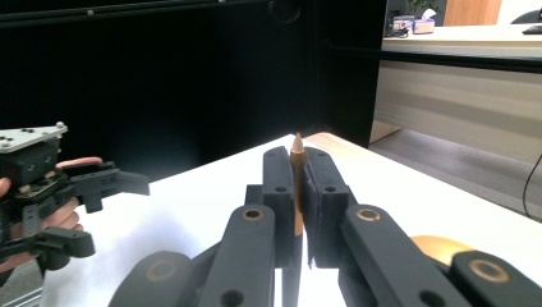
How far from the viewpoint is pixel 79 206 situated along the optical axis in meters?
0.50

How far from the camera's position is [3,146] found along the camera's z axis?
250 millimetres

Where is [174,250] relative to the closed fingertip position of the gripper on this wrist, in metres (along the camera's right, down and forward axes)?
(-0.141, 0.127, 0.267)

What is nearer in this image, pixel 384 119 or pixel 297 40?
pixel 297 40

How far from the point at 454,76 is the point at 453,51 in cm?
39.3

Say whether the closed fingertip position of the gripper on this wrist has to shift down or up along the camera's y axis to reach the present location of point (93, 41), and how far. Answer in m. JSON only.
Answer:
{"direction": "up", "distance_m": 0.405}

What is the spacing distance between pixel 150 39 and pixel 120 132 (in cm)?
39.4

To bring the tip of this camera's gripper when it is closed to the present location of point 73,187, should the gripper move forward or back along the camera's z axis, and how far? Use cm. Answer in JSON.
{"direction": "forward", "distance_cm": 18.7}

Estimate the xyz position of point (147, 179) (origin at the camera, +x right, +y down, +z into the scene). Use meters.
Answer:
(-0.142, 0.031, 0.319)

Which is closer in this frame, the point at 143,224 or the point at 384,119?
the point at 143,224

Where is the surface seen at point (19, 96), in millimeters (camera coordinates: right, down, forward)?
(-847, -189, 930)

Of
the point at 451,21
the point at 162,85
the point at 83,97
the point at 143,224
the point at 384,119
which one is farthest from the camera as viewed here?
the point at 451,21

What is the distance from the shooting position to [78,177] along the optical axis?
31.1 cm

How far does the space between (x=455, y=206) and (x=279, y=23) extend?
1.22 metres

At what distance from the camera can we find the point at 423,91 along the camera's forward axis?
1487mm

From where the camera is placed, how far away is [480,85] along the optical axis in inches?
49.42

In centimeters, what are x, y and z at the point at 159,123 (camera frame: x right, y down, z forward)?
(-48.5, -12.7, 120.8)

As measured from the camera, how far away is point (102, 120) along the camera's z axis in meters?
1.09

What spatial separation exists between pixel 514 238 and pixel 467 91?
120.2cm

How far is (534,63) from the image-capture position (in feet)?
2.59

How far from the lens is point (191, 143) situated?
131.9 centimetres

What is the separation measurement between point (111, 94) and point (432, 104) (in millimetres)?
1535

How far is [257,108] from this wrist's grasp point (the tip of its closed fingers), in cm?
136.3

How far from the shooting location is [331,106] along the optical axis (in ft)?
5.04

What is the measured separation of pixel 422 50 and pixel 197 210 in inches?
43.10

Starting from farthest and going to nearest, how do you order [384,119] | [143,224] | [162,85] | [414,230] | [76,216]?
[384,119], [162,85], [143,224], [414,230], [76,216]

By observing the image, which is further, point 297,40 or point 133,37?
point 297,40
